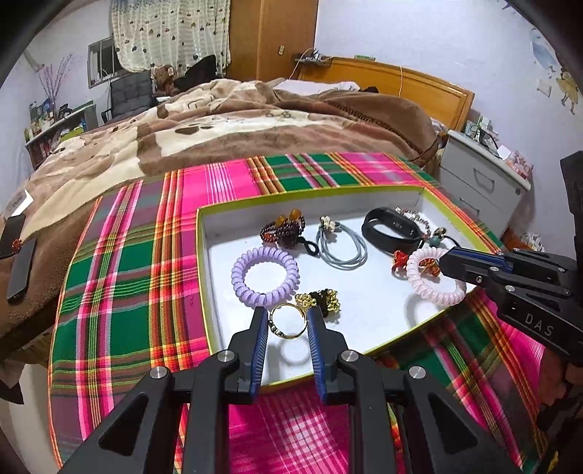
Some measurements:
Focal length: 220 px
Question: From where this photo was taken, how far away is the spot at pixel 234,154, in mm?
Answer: approximately 479 mm

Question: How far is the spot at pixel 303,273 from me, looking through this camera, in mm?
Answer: approximately 180 mm

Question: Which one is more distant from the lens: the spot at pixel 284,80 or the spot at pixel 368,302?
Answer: the spot at pixel 284,80

